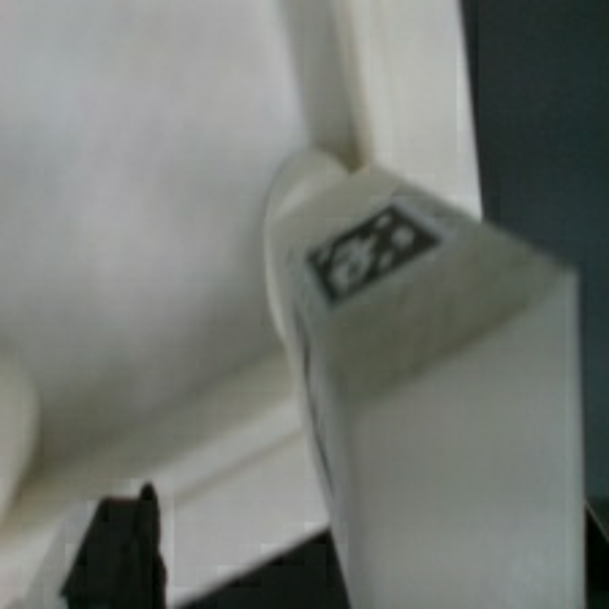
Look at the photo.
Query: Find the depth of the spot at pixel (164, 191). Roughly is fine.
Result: 14 centimetres
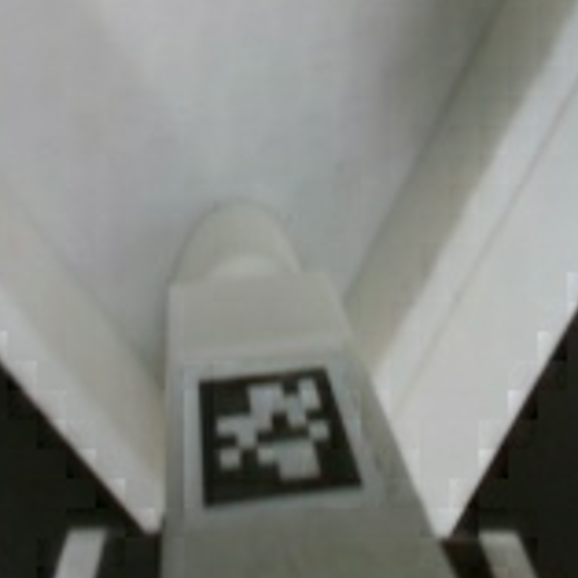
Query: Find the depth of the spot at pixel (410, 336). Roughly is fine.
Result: 12 centimetres
